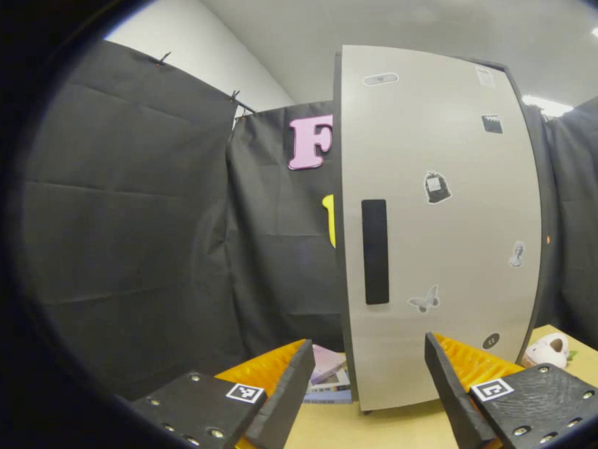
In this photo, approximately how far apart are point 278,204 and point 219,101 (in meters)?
0.90

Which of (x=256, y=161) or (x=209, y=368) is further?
(x=256, y=161)

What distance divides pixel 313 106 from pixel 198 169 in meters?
0.81

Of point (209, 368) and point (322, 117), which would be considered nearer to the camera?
point (209, 368)

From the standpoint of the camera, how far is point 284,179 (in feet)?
3.86

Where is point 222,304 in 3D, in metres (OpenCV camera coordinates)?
(-0.390, 0.425, 1.035)

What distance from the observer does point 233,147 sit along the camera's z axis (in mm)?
1218

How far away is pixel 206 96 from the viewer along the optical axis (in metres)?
1.12

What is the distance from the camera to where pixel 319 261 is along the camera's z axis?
1.05m

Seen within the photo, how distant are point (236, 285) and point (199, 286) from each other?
21.8 centimetres

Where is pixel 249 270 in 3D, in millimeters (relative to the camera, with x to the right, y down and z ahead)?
(-258, 256, 1134)

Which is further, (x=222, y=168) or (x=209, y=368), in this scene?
(x=222, y=168)

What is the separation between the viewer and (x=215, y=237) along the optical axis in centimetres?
110.6

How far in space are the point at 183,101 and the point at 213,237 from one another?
80.3 cm

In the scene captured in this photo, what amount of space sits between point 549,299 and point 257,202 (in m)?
1.59

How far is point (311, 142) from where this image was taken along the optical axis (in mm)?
1243

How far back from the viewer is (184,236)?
96.0 centimetres

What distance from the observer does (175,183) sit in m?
0.95

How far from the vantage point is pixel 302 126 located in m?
1.27

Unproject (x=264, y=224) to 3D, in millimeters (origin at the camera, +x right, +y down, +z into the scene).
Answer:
(-170, 1, 1126)

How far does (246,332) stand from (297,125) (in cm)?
132.2
